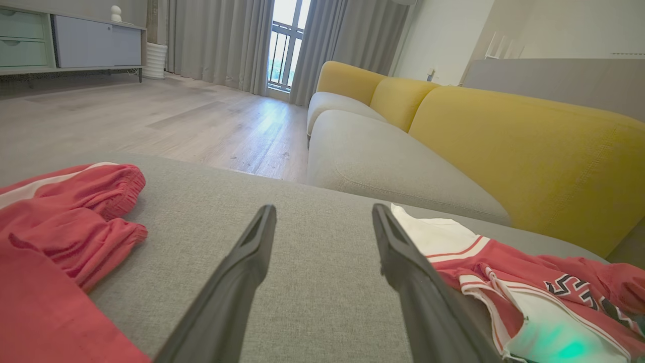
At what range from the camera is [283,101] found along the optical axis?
346.7cm

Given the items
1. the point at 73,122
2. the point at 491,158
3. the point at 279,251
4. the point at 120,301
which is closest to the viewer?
the point at 120,301

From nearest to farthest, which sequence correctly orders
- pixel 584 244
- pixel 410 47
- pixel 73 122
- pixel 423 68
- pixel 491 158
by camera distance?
1. pixel 584 244
2. pixel 491 158
3. pixel 73 122
4. pixel 423 68
5. pixel 410 47

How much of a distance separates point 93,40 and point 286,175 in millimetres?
1790

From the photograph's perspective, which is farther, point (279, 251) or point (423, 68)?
point (423, 68)

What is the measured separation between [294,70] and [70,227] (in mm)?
3583

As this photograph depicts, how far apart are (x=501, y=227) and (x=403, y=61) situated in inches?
115.07

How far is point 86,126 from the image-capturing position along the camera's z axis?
1.220 m

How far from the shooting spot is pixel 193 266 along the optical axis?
211 mm

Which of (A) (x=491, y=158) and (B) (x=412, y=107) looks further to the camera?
(B) (x=412, y=107)

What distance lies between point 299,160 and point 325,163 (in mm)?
868

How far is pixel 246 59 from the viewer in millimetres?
3219

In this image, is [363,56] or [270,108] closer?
[270,108]

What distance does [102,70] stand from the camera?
2.214 meters

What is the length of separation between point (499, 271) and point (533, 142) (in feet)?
2.235

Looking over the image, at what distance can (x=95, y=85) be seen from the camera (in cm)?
186.9

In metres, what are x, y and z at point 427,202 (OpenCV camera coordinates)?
(0.273, 0.026, 0.637)

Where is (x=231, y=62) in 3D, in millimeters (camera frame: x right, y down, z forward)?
(-1216, -1735, 3236)

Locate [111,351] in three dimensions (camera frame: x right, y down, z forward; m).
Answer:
(-0.120, 0.090, 0.132)

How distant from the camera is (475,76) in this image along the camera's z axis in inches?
61.83

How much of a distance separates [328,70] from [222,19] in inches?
65.04

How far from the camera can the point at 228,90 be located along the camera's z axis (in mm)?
3122

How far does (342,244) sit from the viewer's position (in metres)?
0.285
